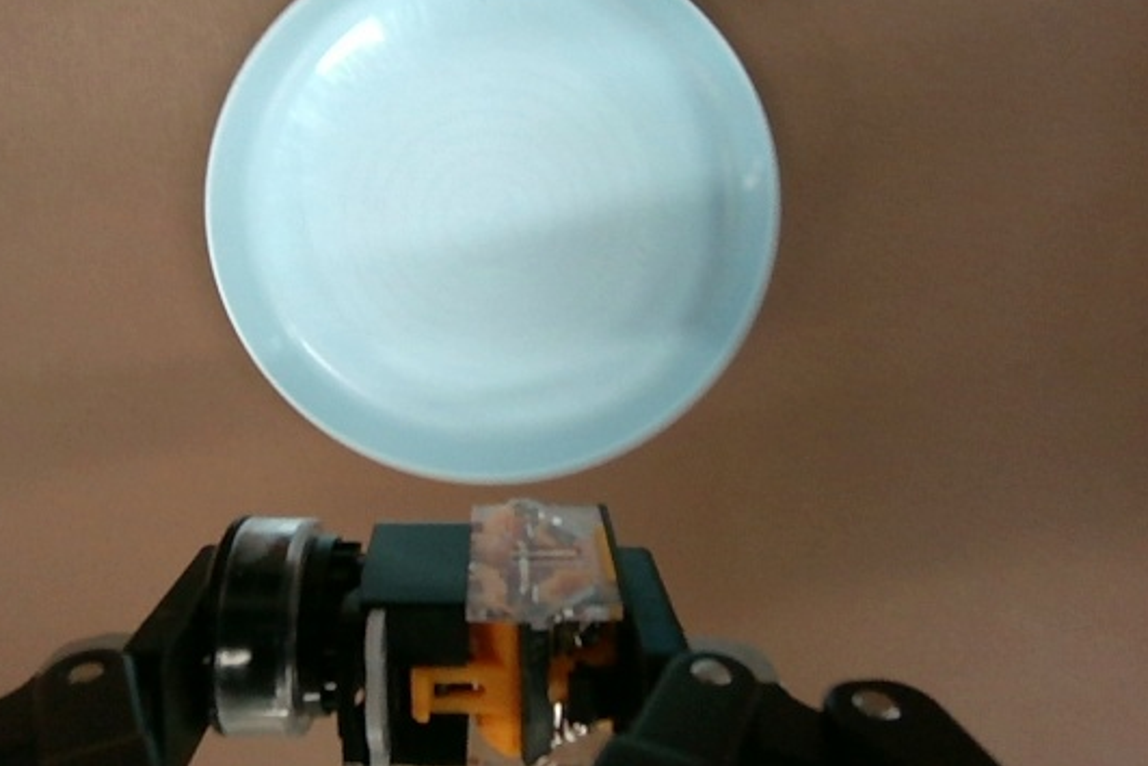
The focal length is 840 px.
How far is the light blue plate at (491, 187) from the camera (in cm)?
27.1
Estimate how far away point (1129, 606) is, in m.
0.345
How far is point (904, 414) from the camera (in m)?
0.315
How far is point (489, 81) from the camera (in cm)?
26.7
